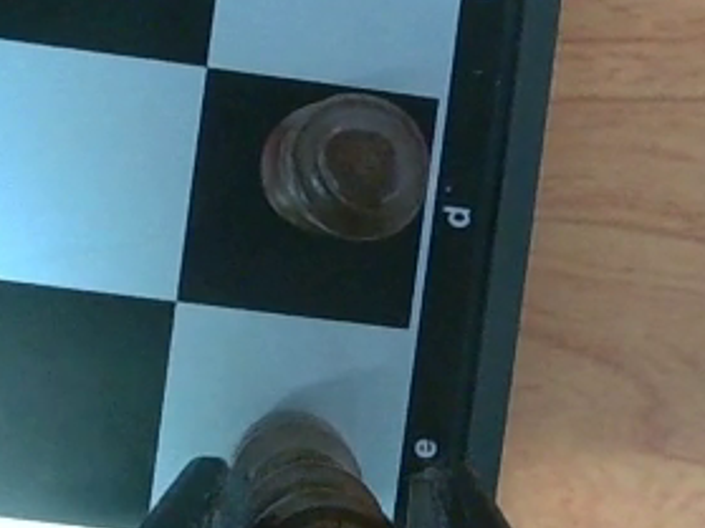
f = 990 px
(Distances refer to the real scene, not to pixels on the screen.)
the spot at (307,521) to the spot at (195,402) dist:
5.5 centimetres.
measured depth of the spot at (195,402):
13.5 centimetres.
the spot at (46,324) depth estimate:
13.2 centimetres.
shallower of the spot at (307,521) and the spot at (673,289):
The spot at (307,521).
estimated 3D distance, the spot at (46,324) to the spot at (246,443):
3.1 centimetres.
